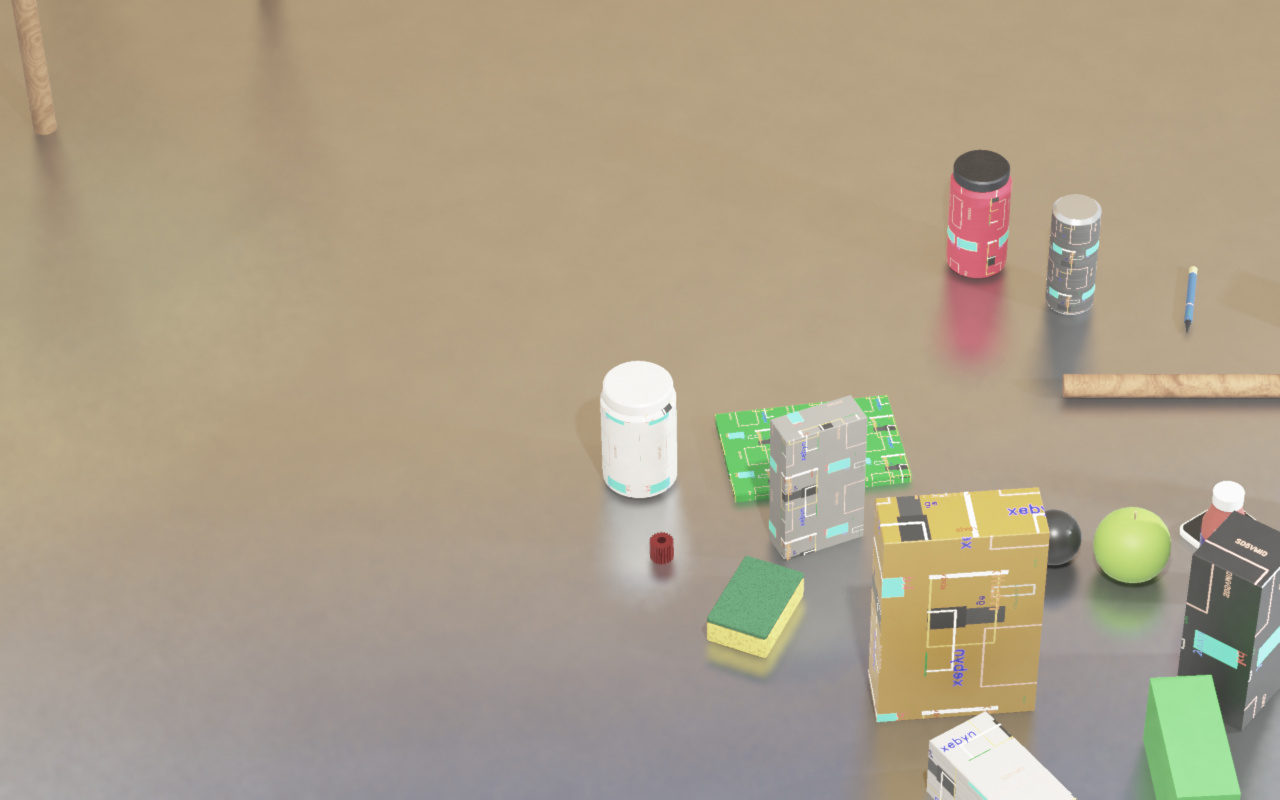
**Question:** Compared with the spot at pixel x=1239, y=702, is the pen seen at x=1190, y=297 closer to the camera?
A: No B: Yes
**Answer:** A

**Question:** Judging from the image, how far is the sponge seen at x=755, y=606 from the pen seen at x=1190, y=297?
A: 1.01 metres B: 1.45 metres C: 0.70 metres D: 0.49 metres
**Answer:** C

**Question:** From this vantage point, how far off is the sponge seen at x=755, y=606?
A: 3.37 metres B: 4.95 metres C: 7.27 metres
**Answer:** A

**Question:** How far do you reckon the jar seen at x=638, y=429 is from the spot at pixel x=1246, y=542?
A: 0.64 metres B: 0.30 metres
**Answer:** A

**Question:** Order the spot at pixel x=635, y=154 and the spot at pixel x=1268, y=636 by distance to the camera: which is closest?
A: the spot at pixel x=635, y=154 B: the spot at pixel x=1268, y=636
**Answer:** B

**Question:** Where along the depth axis is the jar seen at x=638, y=429, counting from the camera?
A: 2.27 metres B: 5.29 metres C: 1.49 metres D: 3.46 metres
**Answer:** D

**Question:** Could you estimate how far the spot at pixel x=209, y=725 is from the camera?
A: 2.36 metres B: 1.68 metres C: 3.31 metres D: 1.20 metres
**Answer:** C

**Question:** Say whether the spot at pixel x=438, y=361 is located less than 1.5 metres from the camera that shot this.
A: Yes B: No
**Answer:** B

